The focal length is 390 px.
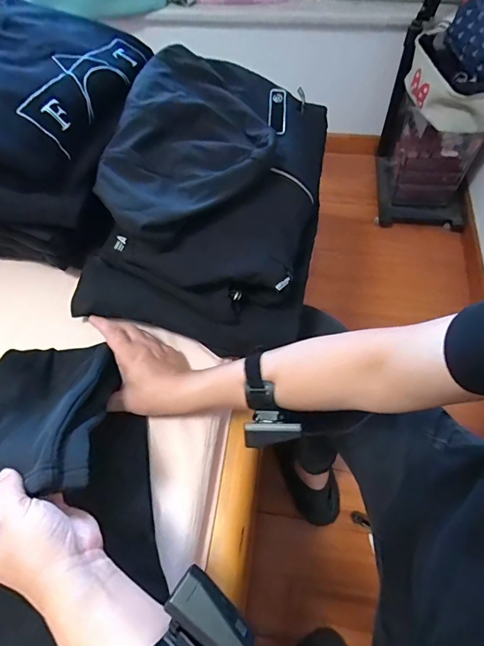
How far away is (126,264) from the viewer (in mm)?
537

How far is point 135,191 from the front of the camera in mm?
500

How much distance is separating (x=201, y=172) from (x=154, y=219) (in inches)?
4.41

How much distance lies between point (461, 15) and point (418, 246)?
626 mm

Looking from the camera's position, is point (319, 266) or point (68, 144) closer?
point (68, 144)

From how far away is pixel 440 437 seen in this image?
553 millimetres

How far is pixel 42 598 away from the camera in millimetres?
292

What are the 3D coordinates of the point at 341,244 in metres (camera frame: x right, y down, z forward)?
(0.352, -0.275, 1.369)

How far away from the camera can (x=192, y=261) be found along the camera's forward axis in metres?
0.503

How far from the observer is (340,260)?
1.355 m

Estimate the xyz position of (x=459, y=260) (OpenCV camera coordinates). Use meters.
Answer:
(0.724, -0.209, 1.295)

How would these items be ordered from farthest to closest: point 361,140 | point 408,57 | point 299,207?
1. point 361,140
2. point 408,57
3. point 299,207

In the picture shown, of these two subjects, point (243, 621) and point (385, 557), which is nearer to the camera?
point (243, 621)

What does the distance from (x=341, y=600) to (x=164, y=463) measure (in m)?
0.638

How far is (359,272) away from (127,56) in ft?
3.128

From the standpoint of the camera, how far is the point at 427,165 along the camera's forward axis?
1.260m

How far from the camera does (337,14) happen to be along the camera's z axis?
1.260 metres

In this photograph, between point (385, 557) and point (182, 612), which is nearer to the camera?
point (182, 612)

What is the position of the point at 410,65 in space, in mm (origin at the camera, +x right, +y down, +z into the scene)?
(502, -764, 1154)

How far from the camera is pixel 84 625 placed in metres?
0.282

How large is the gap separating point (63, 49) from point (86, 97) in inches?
3.83

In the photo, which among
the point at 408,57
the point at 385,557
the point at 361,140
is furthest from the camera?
the point at 361,140

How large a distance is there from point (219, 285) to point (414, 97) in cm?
102.5
